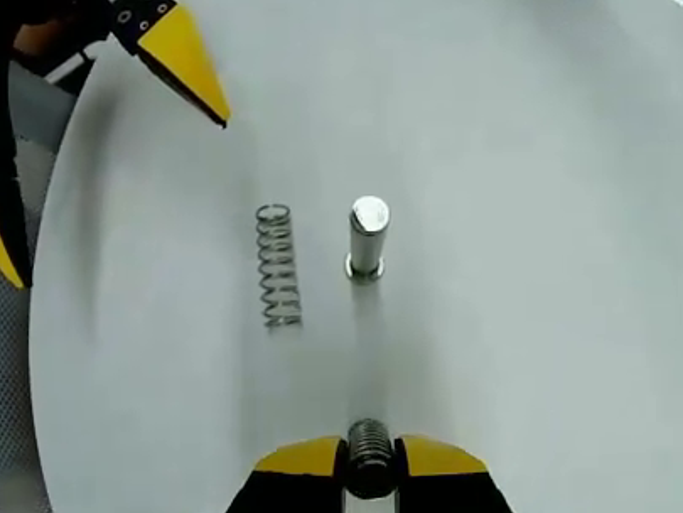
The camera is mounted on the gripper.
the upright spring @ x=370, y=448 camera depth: 0.11 m
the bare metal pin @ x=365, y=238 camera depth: 0.11 m
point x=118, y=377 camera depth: 0.14 m
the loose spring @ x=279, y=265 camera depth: 0.15 m
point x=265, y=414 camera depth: 0.14 m
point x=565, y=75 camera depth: 0.19 m
